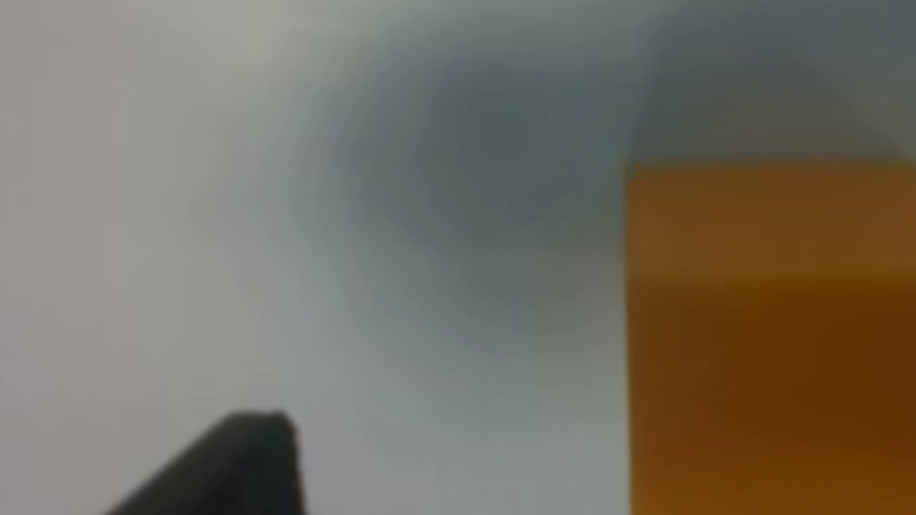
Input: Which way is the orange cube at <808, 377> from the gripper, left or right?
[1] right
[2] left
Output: 1
